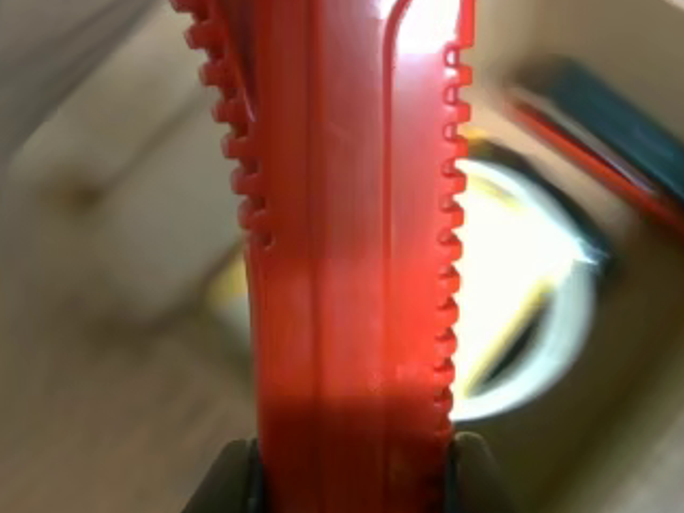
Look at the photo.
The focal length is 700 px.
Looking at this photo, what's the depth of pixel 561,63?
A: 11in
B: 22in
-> A
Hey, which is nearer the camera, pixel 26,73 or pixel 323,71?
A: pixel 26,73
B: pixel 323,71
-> B
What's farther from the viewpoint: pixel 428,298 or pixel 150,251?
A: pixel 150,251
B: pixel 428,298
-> A
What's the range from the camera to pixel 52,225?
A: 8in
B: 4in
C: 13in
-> C
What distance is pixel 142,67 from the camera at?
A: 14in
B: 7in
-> A
